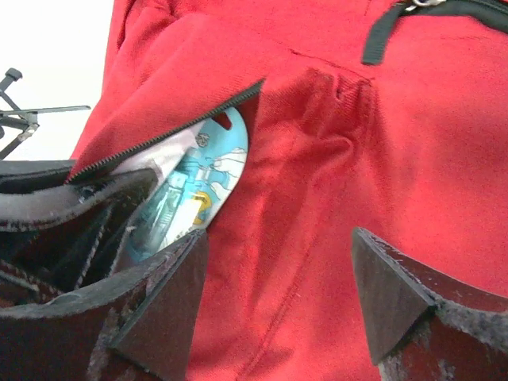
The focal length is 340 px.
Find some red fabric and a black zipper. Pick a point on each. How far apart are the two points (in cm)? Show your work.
Red fabric: pixel (439, 148), depth: about 16.5 cm
Black zipper: pixel (250, 93), depth: about 16.2 cm
Offset in the image plane: about 9.4 cm
Depth offset = 16.5 - 16.2 = 0.3 cm
Straight-line distance = sqrt(offset in the image plane^2 + depth offset^2) = sqrt(9.4^2 + 0.3^2) = 9.4 cm
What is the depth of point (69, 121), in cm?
42.3
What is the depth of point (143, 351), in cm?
8.2
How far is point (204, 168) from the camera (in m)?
0.20
